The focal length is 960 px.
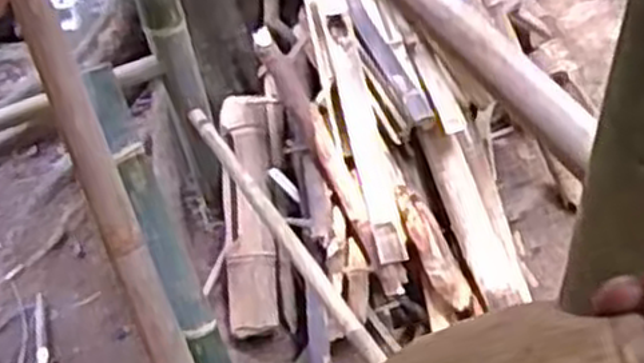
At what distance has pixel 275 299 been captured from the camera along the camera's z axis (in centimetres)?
175.2

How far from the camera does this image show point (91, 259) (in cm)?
197.6

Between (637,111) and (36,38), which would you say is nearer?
(637,111)

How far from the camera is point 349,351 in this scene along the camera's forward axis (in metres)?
1.683

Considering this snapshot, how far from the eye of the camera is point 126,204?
110.0cm

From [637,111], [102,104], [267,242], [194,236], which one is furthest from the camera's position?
[194,236]

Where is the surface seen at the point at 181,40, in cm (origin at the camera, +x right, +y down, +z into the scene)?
(-23.0, -23.0, 156.9)

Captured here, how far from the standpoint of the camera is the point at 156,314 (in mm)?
1083

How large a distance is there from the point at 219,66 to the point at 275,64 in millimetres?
189

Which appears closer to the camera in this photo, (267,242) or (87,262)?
(267,242)

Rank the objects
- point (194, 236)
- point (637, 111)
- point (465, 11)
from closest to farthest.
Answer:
point (637, 111) < point (465, 11) < point (194, 236)

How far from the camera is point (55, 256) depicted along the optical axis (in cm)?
197.3

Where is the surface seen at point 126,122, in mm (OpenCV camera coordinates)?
(-322, -98, 1575)

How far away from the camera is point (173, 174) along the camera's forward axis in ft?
6.570

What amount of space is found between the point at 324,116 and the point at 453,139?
235 millimetres

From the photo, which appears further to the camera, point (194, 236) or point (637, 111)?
point (194, 236)

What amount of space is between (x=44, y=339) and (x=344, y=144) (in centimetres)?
69.4

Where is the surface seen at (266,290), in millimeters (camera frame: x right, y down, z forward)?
(-102, 201, 1760)

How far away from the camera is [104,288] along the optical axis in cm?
193.8

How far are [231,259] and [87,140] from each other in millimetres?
735

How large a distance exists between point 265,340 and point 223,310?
99mm

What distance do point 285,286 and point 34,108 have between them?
54.8 cm

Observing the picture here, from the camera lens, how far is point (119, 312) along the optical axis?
1.890 metres
